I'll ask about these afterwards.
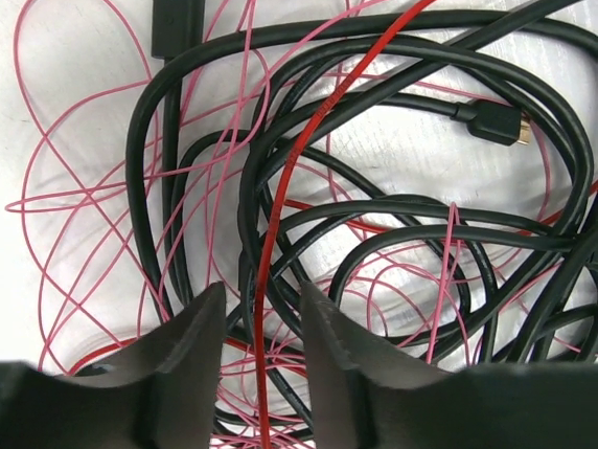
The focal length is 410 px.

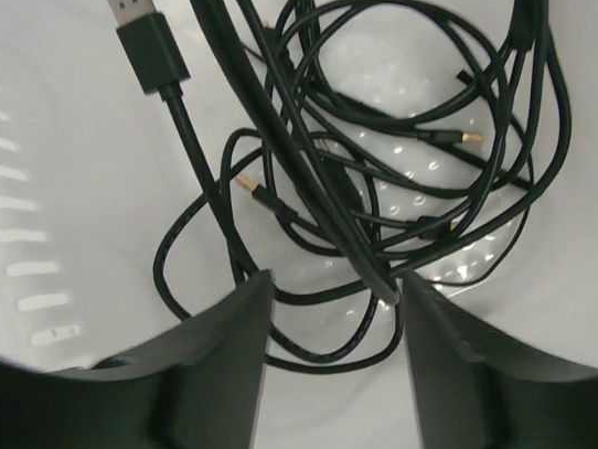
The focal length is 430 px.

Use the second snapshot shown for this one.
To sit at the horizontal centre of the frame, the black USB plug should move right.
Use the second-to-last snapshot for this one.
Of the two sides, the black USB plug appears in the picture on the right.
